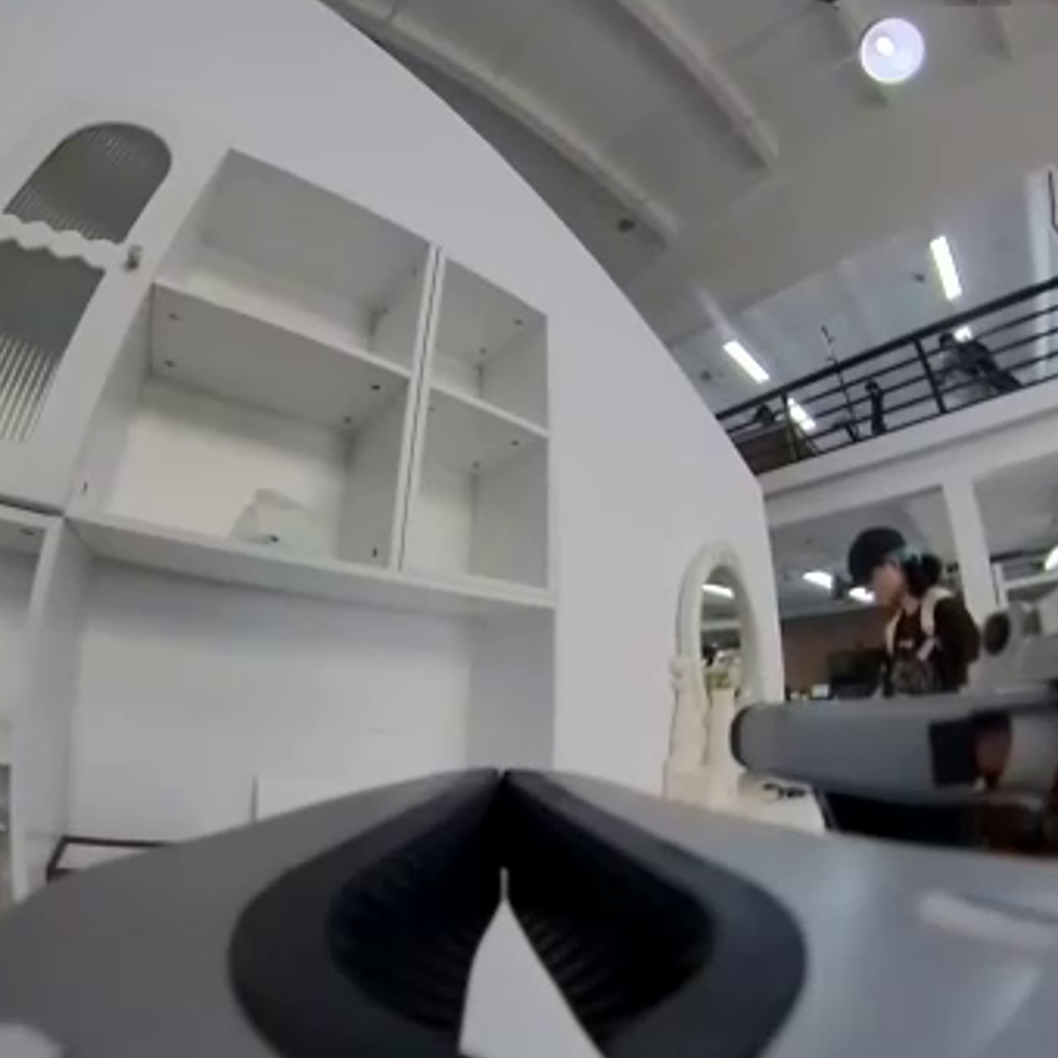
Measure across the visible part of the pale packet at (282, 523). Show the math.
Physical size ≈ 11.1 cm
Endpoints: (245, 513), (326, 535)
Size in pixels = sqrt((326 - 245)^2 + (535 - 513)^2) = 84 px
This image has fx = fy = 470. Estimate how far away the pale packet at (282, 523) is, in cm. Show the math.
Distance from the camera = focal length * physical size / size in pixels = 470 * 11.1 / 84 = 62.1 cm
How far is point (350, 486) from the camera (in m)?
0.827
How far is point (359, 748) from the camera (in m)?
0.760
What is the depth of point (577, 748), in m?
1.069
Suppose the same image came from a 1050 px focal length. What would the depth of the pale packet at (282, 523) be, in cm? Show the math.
Distance from the camera = focal length * physical size / size in pixels = 1050 * 11.1 / 84 = 138.8 cm
